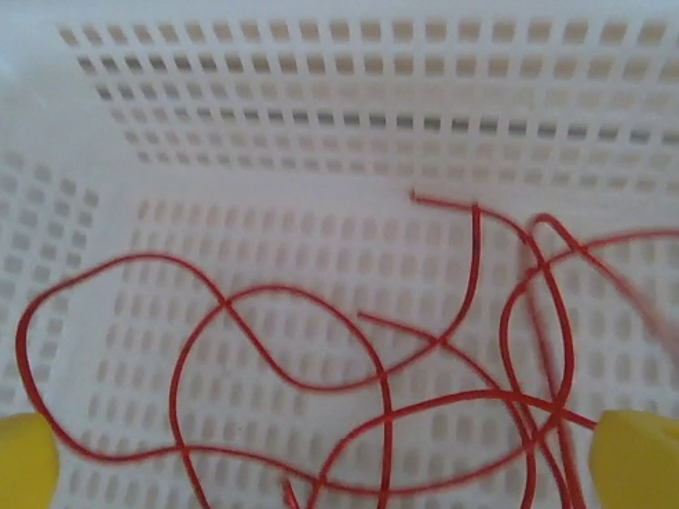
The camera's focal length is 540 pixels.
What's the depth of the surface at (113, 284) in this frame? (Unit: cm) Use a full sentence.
The distance from the camera to the surface at (113, 284) is 25.3 centimeters.

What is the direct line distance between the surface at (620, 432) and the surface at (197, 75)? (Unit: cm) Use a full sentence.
The actual distance between the surface at (620, 432) and the surface at (197, 75) is close to 18.1 centimeters.

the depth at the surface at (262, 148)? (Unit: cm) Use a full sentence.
Measured from the camera, the surface at (262, 148) is 23.9 centimeters away.

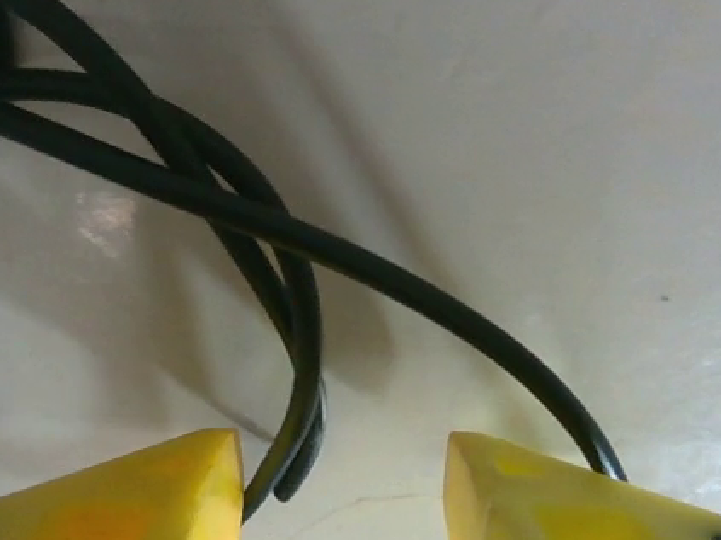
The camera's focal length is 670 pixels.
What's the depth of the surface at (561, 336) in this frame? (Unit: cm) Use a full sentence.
The distance from the camera to the surface at (561, 336) is 8.7 centimeters.

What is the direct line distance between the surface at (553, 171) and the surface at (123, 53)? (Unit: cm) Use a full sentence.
The actual distance between the surface at (553, 171) and the surface at (123, 53) is close to 4.8 centimeters.

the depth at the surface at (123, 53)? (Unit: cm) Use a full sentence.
Measured from the camera, the surface at (123, 53) is 6.8 centimeters away.

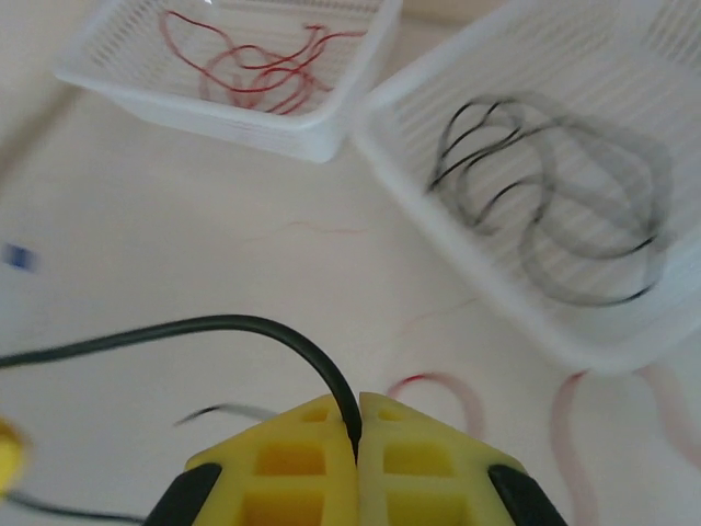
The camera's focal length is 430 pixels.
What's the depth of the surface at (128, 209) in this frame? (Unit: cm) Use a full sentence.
The distance from the camera to the surface at (128, 209) is 48.7 centimeters.

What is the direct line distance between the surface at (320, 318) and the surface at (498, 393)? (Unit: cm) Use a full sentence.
The actual distance between the surface at (320, 318) and the surface at (498, 393) is close to 15.9 centimeters.

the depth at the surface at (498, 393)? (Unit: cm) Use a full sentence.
Measured from the camera, the surface at (498, 393) is 32.8 centimeters away.

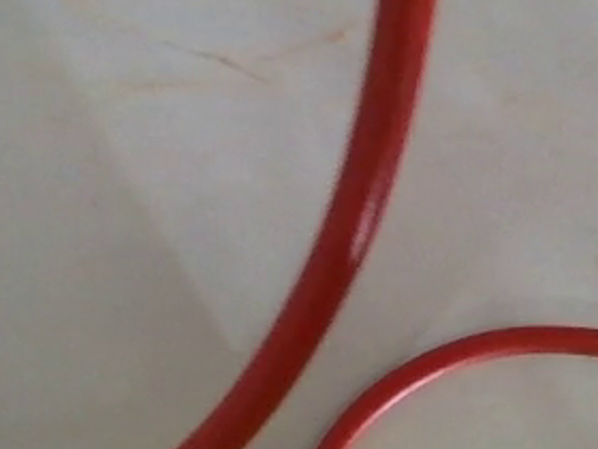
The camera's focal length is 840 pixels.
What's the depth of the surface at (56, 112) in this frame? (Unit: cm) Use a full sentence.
The distance from the camera to the surface at (56, 112) is 9.7 centimeters.

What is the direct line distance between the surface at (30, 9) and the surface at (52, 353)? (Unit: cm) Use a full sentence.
The actual distance between the surface at (30, 9) and the surface at (52, 353) is close to 4.0 centimeters.

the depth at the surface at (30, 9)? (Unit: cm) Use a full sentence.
Measured from the camera, the surface at (30, 9) is 9.7 centimeters away.

